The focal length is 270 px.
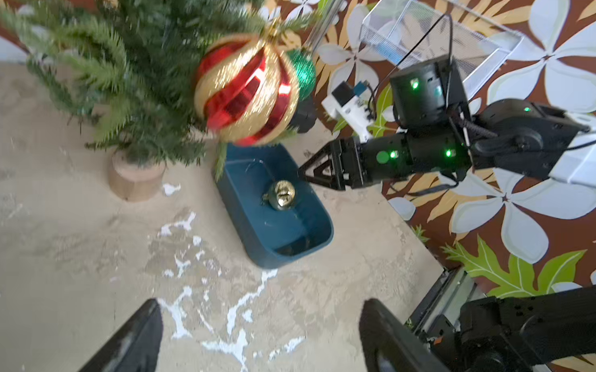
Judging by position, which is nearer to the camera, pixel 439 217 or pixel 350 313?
pixel 350 313

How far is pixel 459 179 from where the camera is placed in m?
0.358

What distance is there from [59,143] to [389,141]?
0.491 meters

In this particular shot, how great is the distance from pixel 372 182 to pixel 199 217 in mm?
276

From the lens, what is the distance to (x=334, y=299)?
1.629ft

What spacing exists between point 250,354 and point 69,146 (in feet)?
1.313

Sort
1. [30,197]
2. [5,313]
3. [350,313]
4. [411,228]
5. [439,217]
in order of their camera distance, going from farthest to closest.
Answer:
[411,228] → [439,217] → [350,313] → [30,197] → [5,313]

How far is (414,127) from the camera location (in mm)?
334

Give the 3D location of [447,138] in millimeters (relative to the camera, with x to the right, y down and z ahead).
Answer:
(167, -52, 330)

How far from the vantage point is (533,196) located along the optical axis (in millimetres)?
643

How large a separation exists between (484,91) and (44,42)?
30.28 inches

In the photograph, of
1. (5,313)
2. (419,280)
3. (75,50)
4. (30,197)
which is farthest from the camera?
(419,280)

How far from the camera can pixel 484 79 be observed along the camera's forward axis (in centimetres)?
60.5

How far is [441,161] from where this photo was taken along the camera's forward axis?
0.338 meters

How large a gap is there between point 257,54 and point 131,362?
6.09 inches

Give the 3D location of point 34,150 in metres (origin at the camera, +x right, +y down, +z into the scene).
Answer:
(-0.393, -0.049, 0.351)

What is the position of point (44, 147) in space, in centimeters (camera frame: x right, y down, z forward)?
(-38.6, -5.4, 36.0)

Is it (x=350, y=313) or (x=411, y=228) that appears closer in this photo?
(x=350, y=313)

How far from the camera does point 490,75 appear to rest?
62.7 centimetres

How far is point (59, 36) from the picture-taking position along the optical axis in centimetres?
17.5

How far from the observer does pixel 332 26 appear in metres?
0.858

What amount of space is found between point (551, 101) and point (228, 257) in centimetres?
67.4

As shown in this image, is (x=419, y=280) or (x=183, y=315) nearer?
(x=183, y=315)
